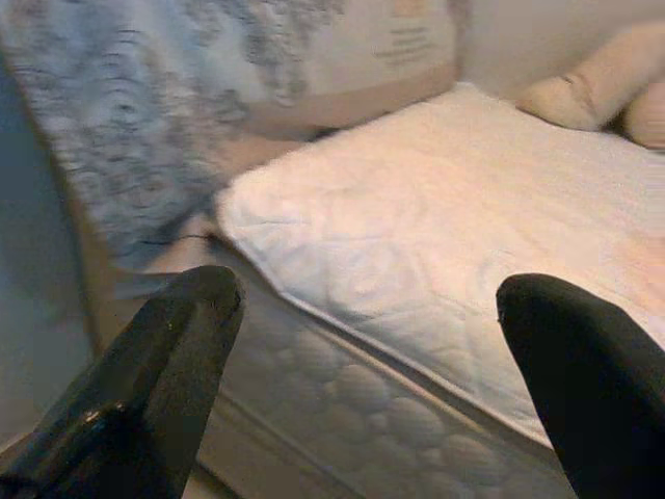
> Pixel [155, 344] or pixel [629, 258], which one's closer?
Pixel [155, 344]
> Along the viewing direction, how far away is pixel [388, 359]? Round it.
~46 cm
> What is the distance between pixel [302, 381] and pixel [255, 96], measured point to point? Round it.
~39 cm
